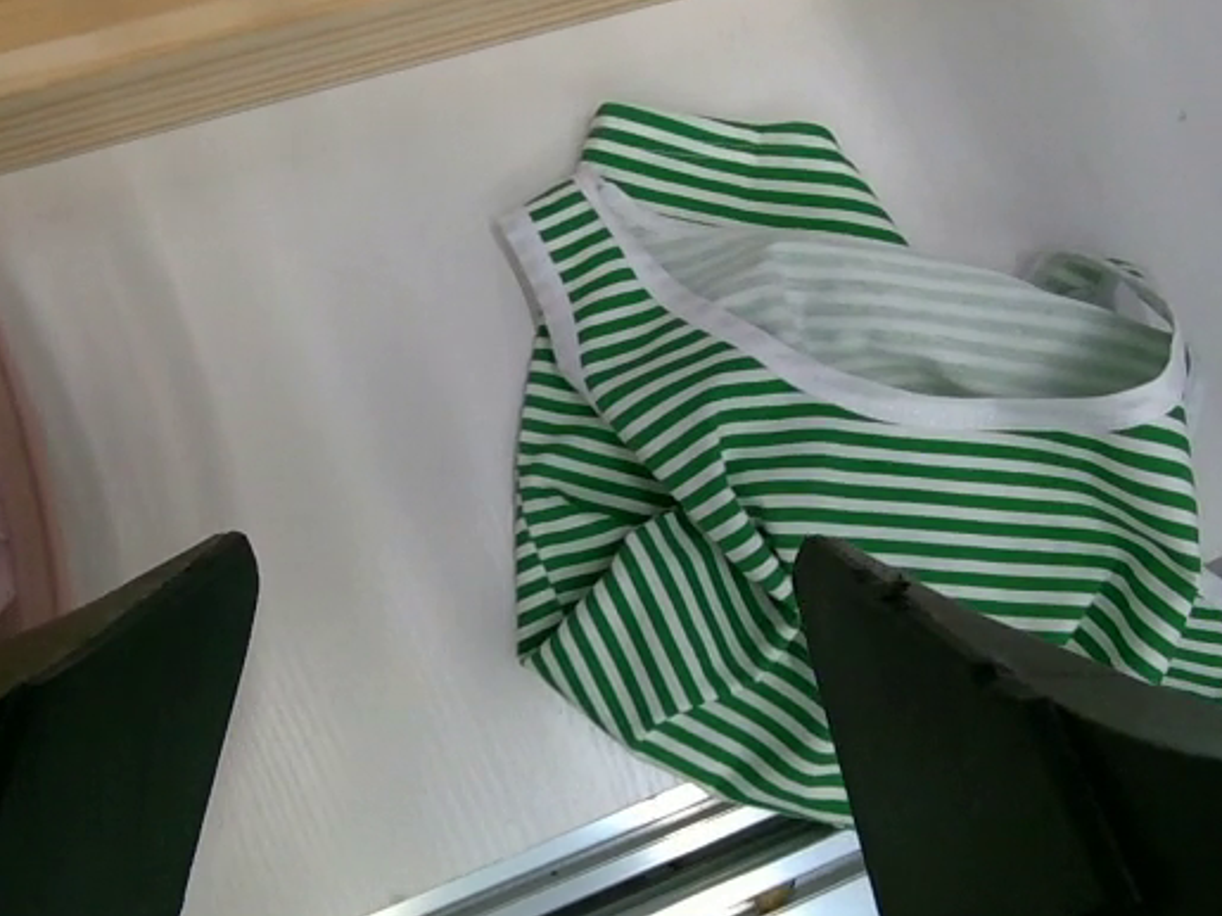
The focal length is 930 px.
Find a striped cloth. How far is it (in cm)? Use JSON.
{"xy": [760, 378], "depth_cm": 33.3}
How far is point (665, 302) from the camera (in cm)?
35.4
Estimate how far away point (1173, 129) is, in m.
0.419
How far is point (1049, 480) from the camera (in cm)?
32.8
